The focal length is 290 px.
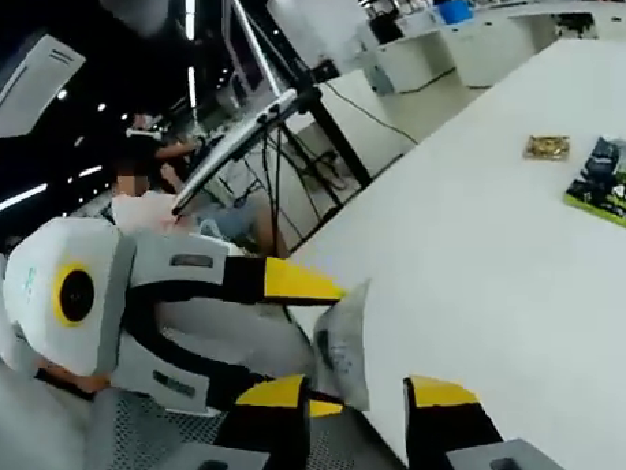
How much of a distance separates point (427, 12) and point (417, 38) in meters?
0.472

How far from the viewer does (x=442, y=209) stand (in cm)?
31.0

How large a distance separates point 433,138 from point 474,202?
0.209 m

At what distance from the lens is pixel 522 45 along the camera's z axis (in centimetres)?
157.4

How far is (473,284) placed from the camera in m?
0.218

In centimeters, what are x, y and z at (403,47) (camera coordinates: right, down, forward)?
(99.4, -230.4, 284.2)

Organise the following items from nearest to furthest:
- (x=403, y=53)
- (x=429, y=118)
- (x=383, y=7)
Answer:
1. (x=429, y=118)
2. (x=403, y=53)
3. (x=383, y=7)

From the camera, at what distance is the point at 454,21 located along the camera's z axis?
2.000 m

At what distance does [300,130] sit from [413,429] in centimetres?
188.2

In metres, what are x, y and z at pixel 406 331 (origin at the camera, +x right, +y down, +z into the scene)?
(0.079, 0.082, 0.228)

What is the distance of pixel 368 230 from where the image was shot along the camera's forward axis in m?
0.364

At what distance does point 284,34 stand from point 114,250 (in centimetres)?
524.5

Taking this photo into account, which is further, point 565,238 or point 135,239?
point 565,238

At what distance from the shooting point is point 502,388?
0.143 meters

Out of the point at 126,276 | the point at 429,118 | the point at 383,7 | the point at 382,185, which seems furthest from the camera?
the point at 383,7

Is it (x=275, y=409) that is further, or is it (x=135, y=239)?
(x=135, y=239)

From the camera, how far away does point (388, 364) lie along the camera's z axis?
21.5cm

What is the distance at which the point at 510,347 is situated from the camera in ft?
0.523

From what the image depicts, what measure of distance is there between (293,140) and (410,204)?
123.5cm

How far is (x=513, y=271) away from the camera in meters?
0.200

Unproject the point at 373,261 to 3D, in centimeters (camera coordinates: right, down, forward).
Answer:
(6.7, 2.9, 31.6)

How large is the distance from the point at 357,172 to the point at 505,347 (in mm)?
594

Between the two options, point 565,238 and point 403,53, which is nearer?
point 565,238
